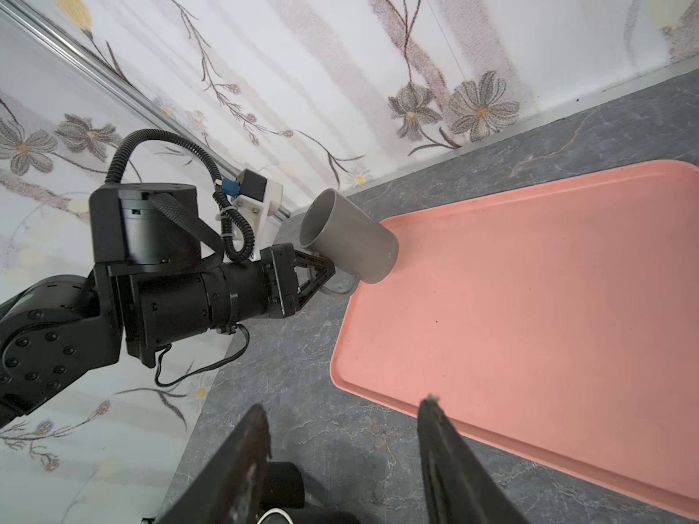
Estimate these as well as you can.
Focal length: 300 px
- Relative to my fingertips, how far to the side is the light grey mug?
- right: 0.3 centimeters
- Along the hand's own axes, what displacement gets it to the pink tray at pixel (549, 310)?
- right: 20.6 centimeters, down: 9.0 centimeters and forward: 17.1 centimeters
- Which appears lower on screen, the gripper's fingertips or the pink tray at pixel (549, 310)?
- the gripper's fingertips
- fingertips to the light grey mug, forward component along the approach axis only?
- 26.1 centimeters
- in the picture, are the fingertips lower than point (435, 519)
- no
